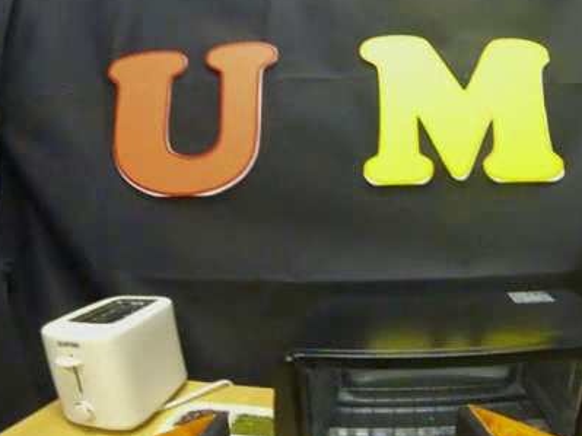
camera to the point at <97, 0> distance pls Approx. 78.4 cm.
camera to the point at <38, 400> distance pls Approx. 77.5 cm.
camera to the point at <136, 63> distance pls Approx. 77.6 cm.
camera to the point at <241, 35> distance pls Approx. 76.9 cm.
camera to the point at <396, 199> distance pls Approx. 72.1 cm.
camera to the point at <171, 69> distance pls Approx. 77.3 cm.
